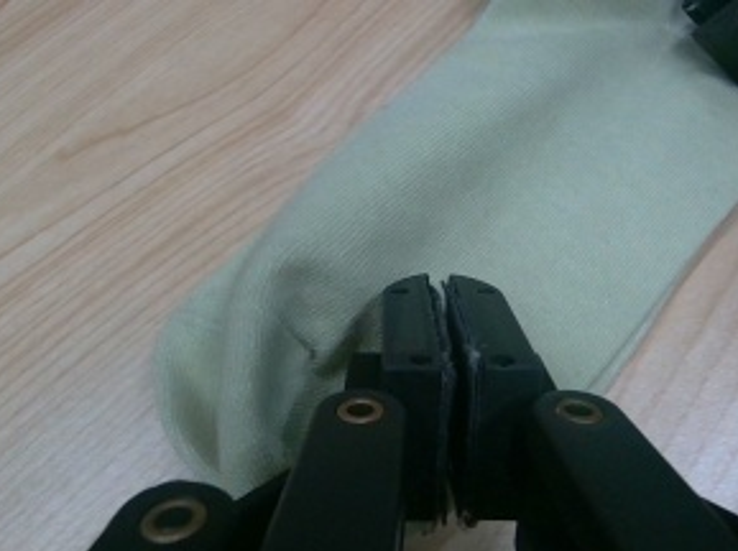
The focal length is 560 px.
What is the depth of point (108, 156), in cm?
13.6
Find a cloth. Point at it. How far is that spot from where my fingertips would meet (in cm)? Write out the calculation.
Where the fingertips would meet: pixel (433, 343), depth ≈ 11.4 cm
Cloth: pixel (545, 177), depth ≈ 11.3 cm
Forward = object depth − fingertip depth = 11.3 − 11.4 = -0.1 cm
Right of the fingertips ≈ 2.3 cm
Down from the fingertips ≈ -3.4 cm
Straight-line distance = √(forward² + right² + down²) = √((-0.1)² + 2.3² + (-3.4)²) = 4.1 cm
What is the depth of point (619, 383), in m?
0.11
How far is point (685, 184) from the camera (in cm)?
11.6
